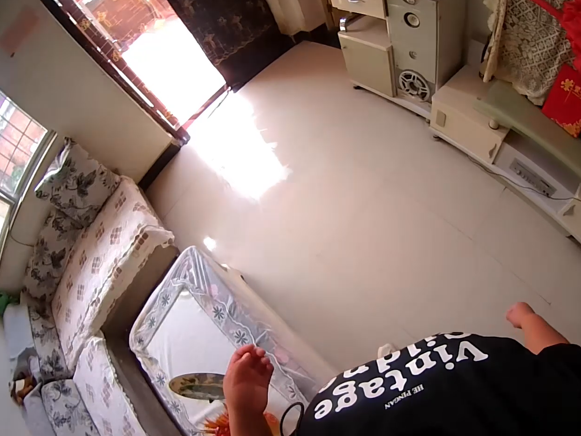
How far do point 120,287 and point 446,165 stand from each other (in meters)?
2.033

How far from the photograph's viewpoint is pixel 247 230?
1716 mm

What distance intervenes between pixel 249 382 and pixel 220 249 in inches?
54.23

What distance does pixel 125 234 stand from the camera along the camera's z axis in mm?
1510

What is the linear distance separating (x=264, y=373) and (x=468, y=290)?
3.555 ft

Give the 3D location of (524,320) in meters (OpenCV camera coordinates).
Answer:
(0.503, 0.218, 0.436)

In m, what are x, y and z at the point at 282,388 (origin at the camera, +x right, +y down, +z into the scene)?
(-0.049, 0.597, 0.890)

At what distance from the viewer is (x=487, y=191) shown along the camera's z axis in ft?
4.076

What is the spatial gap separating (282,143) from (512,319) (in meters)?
1.784

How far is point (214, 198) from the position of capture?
1809 millimetres

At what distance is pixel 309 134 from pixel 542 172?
1421 millimetres

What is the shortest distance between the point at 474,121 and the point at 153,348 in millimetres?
1874

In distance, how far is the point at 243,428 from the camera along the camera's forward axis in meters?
0.347

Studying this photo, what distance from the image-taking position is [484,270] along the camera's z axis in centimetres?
110.0

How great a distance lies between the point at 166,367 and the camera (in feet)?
3.610

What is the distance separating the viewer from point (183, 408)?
38.91 inches

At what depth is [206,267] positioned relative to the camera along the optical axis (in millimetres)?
1233

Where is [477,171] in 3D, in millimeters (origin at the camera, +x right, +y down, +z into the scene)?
(988, -273, 1287)
